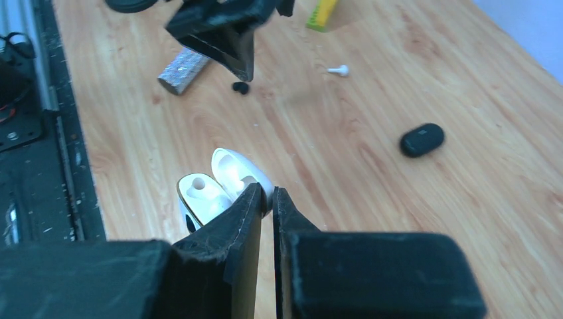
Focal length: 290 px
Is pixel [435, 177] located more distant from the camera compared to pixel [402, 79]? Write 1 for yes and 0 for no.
0
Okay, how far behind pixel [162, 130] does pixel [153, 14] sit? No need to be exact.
Pixel [153, 14] is farther from the camera than pixel [162, 130] by 10cm.
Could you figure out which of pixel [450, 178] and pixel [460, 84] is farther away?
Between pixel [450, 178] and pixel [460, 84], the one lying at greater depth is pixel [460, 84].
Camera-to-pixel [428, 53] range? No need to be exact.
The estimated depth of pixel [428, 53] from the camera is 47cm.
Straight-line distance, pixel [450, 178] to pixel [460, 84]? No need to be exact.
Pixel [450, 178] and pixel [460, 84] are 17cm apart.
